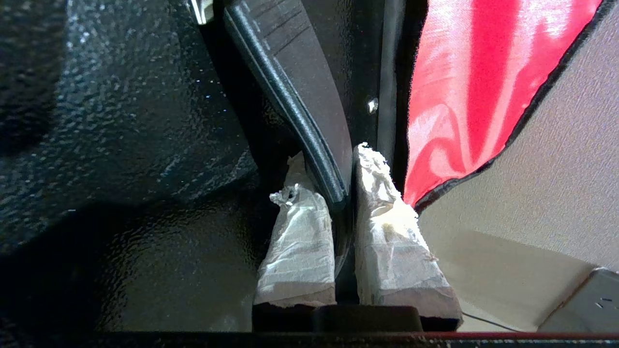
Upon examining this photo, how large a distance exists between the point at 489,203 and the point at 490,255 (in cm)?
9.9

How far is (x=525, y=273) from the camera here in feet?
1.33

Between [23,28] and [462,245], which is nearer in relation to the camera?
[23,28]

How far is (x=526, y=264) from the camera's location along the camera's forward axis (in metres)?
0.40

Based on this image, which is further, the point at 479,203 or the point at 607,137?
the point at 479,203

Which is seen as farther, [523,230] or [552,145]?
[523,230]

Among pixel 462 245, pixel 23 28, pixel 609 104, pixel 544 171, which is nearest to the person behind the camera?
pixel 23 28

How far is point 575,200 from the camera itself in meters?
0.31

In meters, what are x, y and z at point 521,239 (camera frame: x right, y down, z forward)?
(0.262, 0.078, 0.379)

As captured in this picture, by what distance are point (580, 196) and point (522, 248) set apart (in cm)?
10.9

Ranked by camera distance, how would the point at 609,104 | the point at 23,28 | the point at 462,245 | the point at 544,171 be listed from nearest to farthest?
the point at 23,28 < the point at 609,104 < the point at 544,171 < the point at 462,245

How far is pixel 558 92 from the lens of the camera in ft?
0.85

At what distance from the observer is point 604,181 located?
28.2 cm

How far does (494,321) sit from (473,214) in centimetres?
23.3

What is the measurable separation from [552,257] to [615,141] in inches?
6.70

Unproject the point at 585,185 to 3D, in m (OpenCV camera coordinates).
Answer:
(0.266, 0.008, 0.293)

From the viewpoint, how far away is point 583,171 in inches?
11.30

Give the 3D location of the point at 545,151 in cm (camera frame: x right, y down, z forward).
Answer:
(22.9, -2.5, 29.7)

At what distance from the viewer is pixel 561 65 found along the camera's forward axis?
0.24 metres

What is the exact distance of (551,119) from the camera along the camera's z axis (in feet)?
0.91

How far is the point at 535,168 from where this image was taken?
0.31 metres

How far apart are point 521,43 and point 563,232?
24.2 cm

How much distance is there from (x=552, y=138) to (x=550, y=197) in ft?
0.24
